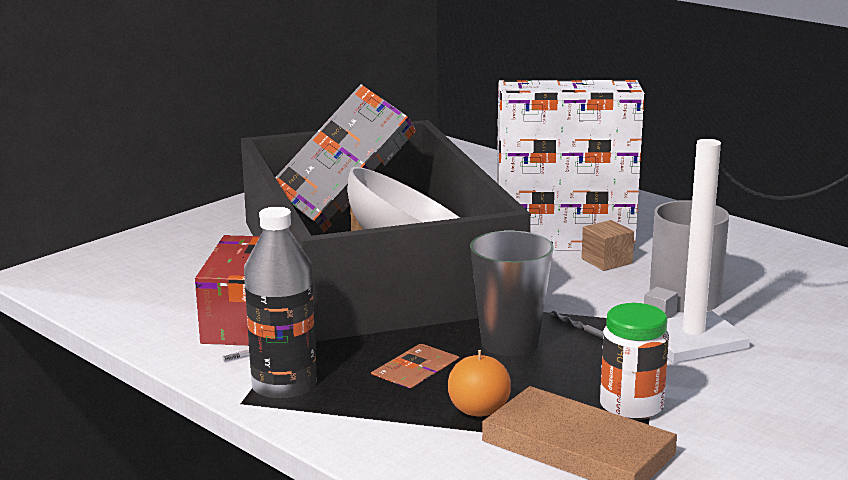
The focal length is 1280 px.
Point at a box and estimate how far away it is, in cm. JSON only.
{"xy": [571, 153], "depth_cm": 159.5}
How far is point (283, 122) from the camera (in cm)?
187.6
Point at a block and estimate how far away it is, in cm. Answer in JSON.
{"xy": [607, 245], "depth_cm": 157.1}
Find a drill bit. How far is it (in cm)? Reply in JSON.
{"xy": [578, 324], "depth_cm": 143.3}
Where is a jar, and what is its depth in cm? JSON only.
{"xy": [634, 361], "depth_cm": 121.6}
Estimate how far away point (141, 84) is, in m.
1.679
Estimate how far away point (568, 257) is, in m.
1.624
